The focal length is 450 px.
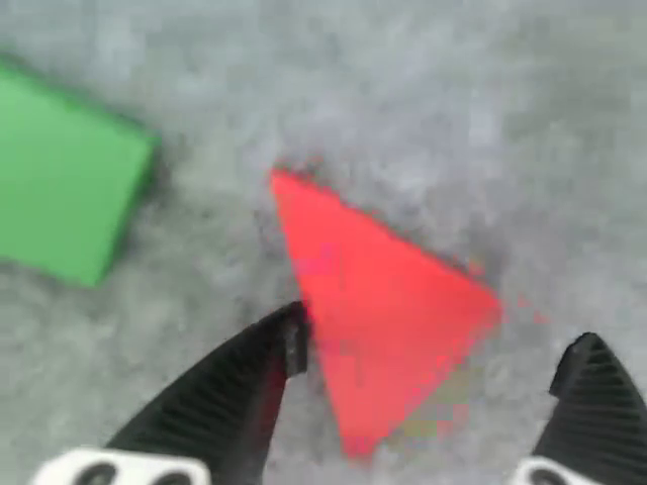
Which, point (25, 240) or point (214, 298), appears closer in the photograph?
point (25, 240)

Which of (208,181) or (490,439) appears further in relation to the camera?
(490,439)

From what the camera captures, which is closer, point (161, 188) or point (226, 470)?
point (226, 470)

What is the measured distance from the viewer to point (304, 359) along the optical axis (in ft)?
0.393

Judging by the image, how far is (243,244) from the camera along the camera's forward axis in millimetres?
109

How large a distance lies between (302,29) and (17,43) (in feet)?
0.174

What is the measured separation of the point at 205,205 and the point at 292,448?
0.277 ft

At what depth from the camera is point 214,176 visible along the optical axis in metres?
0.101

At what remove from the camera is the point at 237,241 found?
0.356 ft

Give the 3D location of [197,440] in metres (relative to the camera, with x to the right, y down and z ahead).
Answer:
(-0.024, 0.035, 0.081)

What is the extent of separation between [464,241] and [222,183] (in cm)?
6.2

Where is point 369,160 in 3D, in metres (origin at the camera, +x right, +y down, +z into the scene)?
(0.008, -0.019, 0.104)

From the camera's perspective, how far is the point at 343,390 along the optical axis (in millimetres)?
131

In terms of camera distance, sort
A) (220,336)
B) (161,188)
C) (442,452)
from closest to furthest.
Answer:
(161,188)
(220,336)
(442,452)

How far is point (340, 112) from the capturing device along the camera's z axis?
3.84 inches

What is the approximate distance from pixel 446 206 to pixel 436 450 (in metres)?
0.088

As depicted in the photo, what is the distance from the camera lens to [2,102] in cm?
8.1

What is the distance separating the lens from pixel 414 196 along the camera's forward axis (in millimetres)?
109

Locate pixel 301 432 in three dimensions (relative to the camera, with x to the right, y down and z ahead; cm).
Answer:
(-1.0, 5.8, 14.0)

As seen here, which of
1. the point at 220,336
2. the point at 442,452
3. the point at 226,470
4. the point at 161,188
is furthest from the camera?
the point at 442,452

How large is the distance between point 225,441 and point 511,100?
91mm

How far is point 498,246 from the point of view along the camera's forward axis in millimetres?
119

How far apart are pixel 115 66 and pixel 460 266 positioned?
0.091 m
